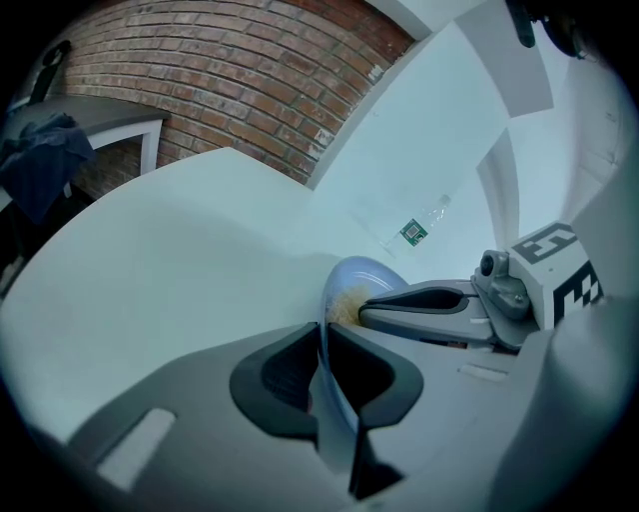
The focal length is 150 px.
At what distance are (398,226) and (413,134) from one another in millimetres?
300

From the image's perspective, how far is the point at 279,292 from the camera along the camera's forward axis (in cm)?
14.3

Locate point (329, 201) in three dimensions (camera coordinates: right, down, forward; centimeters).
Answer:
(2.5, -15.3, 43.2)

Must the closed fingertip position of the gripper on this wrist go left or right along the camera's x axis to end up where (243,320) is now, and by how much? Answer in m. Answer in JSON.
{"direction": "left", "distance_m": 0.069}

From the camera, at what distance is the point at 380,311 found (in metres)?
0.114

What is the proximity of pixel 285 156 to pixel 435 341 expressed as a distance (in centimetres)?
63.5

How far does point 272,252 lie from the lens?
0.569ft

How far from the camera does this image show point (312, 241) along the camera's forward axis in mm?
241

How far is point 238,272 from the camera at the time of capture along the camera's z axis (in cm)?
13.0

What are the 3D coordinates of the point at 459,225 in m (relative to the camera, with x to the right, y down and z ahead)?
(0.603, -0.121, 0.516)

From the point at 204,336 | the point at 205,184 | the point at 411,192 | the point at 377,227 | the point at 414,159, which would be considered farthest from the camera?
the point at 377,227

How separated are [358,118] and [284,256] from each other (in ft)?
1.385

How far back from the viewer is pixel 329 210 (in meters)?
0.388

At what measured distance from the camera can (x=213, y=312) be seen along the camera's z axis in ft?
0.308

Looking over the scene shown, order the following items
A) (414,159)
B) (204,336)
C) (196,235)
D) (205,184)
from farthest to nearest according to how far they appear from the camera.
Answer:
(414,159), (205,184), (196,235), (204,336)

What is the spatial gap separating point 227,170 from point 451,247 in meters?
0.891

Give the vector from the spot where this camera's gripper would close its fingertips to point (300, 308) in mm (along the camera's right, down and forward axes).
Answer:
(-29, 2, 35)

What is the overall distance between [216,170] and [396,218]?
51.9 cm

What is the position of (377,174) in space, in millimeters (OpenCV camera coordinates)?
(160, -224, 387)

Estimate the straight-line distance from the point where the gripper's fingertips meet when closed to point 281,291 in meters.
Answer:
0.061

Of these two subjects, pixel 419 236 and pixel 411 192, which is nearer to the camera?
pixel 419 236

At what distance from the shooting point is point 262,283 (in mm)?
138

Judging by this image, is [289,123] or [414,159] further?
[289,123]

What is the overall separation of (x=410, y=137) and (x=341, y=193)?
0.837ft

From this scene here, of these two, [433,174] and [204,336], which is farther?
[433,174]

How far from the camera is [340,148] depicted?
0.349 meters

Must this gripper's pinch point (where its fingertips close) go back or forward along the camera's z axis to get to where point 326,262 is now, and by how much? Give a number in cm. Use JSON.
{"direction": "forward", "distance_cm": 11.7}
